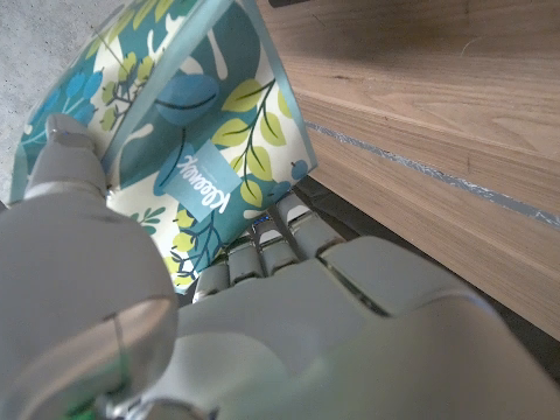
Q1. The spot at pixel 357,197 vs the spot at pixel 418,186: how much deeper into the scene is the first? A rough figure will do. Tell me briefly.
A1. About 9 inches further away.

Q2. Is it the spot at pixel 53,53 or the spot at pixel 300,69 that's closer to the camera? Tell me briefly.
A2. It looks like the spot at pixel 300,69 is nearer.

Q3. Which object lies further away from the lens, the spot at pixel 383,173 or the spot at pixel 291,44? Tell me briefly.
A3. The spot at pixel 383,173, it's more distant.

